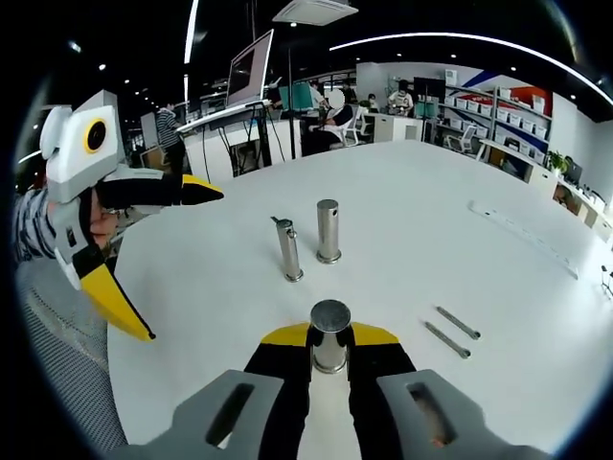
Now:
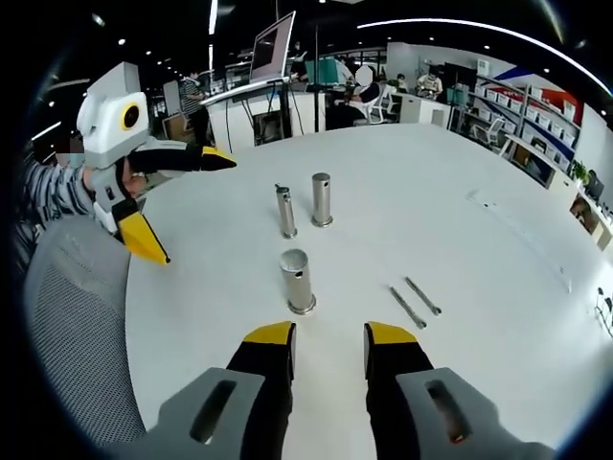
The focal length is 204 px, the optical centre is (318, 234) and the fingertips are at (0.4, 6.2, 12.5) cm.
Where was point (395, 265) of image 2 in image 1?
[422, 295]
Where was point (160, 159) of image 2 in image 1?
[133, 191]
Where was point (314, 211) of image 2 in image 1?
[320, 245]
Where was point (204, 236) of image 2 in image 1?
[192, 285]
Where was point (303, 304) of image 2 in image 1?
[333, 363]
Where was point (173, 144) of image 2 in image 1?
[148, 172]
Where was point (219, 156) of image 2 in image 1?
[203, 186]
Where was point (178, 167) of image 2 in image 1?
[155, 201]
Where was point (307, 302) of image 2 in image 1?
[339, 358]
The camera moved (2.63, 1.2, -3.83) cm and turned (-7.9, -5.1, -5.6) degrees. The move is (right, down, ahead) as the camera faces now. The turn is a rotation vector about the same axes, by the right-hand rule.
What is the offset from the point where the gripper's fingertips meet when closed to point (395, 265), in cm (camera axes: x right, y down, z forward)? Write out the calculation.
In image 1: (422, 295)
Lens distortion: too large to triangulate
Depth: about 20.4 cm
Right of the camera: about 8.1 cm
Down from the camera: about 3.4 cm
Offset = (right, down, depth) - fingertips = (8.1, 3.4, 20.4) - (0.4, 6.2, 12.5) = (7.7, -2.8, 7.9) cm
Would the fingertips close on that exact spot? no
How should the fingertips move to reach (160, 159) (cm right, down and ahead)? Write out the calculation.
In image 1: (133, 191)
Lens distortion: too large to triangulate
Depth: about 16.5 cm
Right of the camera: about -17.9 cm
Down from the camera: about -8.4 cm
Offset = (right, down, depth) - fingertips = (-17.9, -8.4, 16.5) - (0.4, 6.2, 12.5) = (-18.3, -14.6, 4.0) cm
Would the fingertips close on that exact spot? no
